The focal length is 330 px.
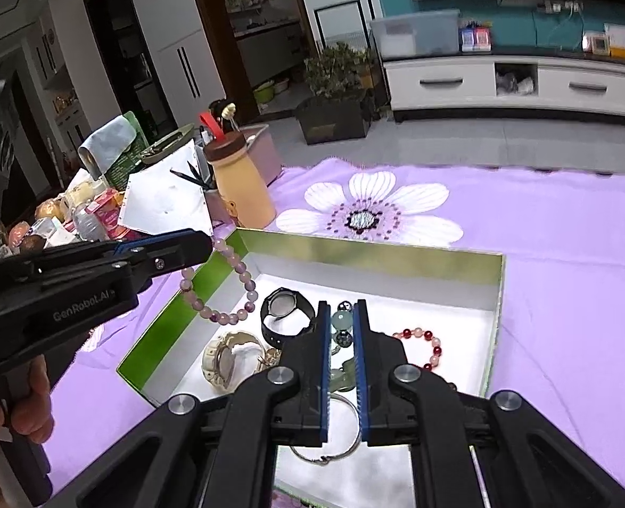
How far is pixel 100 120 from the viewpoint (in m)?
2.899

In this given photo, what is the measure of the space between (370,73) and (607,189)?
1728 mm

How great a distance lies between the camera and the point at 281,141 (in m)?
2.090

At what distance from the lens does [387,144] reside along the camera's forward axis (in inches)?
63.28

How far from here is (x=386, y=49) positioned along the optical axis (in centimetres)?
148.7

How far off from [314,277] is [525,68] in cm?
177.4

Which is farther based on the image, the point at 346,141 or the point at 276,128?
the point at 276,128

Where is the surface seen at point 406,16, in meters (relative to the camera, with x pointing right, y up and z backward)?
(0.460, 1.209, -1.302)

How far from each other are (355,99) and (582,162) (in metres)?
1.205

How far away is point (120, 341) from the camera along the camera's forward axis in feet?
1.248

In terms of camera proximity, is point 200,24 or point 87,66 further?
point 87,66

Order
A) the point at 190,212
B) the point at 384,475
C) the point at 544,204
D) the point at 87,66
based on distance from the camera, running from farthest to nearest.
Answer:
the point at 87,66 → the point at 190,212 → the point at 544,204 → the point at 384,475

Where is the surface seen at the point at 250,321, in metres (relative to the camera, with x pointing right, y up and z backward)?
(-0.068, -0.074, -0.350)

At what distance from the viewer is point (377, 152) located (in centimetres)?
157.2

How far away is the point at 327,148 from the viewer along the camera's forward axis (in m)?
1.783

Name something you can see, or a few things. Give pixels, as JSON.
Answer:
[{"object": "jade pendant strand", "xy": [339, 323]}]

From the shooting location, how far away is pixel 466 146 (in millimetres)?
1382

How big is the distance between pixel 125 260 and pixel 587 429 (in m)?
0.315
